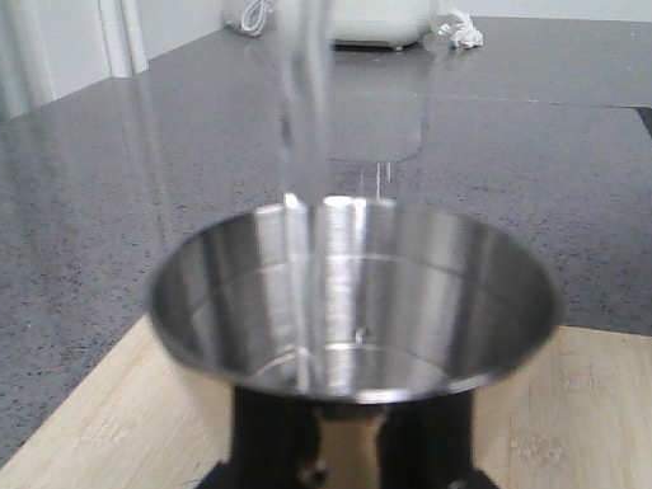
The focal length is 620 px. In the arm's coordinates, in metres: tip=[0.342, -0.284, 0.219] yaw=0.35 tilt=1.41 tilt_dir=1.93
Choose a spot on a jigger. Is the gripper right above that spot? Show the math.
Jigger: pixel (428, 305)
Where the gripper would land: (344, 457)
Offset right in the image ~ 0.014 m
Offset up in the image ~ -0.001 m
Image right, in the arm's axes = (cos(yaw), sin(yaw)) = (cos(0.35), sin(0.35)) = (0.939, 0.343)
Image up, in the arm's axes = (-sin(yaw), cos(yaw)) = (-0.343, 0.939)
Move = offset right * image right + offset up * image up = 0.014 * (0.939, 0.343) + (-0.001) * (-0.343, 0.939) = (0.013, 0.004) m
Target = tip + move = (0.342, -0.284) + (0.013, 0.004) = (0.355, -0.280) m
Length of the move = sqrt(0.013**2 + 0.004**2) = 0.014 m
Lined up (within 0.02 m)? 0.014 < 0.02, so yes
